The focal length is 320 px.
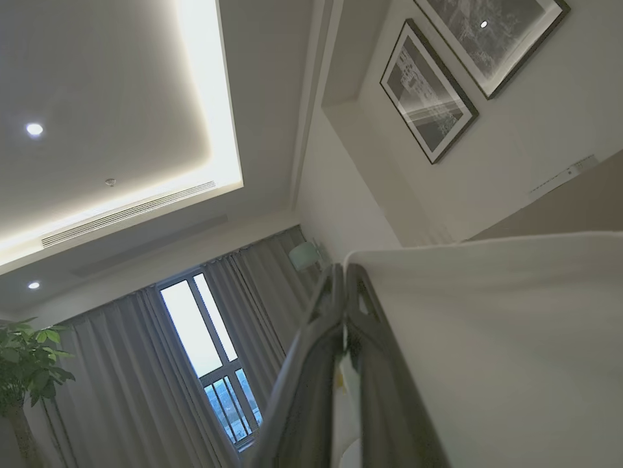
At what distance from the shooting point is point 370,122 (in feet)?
7.01

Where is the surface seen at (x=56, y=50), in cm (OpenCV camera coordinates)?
(-118.3, -85.2, 155.3)

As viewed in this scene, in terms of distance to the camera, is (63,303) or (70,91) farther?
(63,303)

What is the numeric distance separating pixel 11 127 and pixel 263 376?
273.1cm

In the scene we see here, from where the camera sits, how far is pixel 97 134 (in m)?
2.07

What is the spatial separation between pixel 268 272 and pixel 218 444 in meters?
1.76

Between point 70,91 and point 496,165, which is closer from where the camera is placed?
point 496,165

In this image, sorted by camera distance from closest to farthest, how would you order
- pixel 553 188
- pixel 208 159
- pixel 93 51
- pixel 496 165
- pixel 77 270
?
pixel 553 188
pixel 496 165
pixel 93 51
pixel 208 159
pixel 77 270

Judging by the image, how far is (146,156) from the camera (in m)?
2.42

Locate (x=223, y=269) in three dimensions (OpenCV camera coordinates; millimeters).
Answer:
(-969, 396, 3609)

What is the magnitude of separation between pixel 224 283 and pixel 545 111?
3208 millimetres

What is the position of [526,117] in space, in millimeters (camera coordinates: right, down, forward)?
(845, -463, 1177)

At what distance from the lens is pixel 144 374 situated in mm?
3146

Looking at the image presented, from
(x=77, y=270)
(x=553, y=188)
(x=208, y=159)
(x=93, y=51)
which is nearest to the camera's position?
(x=553, y=188)

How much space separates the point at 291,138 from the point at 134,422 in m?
2.97

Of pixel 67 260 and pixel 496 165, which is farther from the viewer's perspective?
pixel 67 260

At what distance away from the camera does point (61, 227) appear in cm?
268.0

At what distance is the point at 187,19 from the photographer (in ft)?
5.44

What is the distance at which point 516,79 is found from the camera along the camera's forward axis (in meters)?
1.17

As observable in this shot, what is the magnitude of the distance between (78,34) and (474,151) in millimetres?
1909

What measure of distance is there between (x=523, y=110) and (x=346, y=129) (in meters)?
1.10

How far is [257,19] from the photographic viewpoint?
169.6 centimetres

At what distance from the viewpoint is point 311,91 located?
2.13 meters
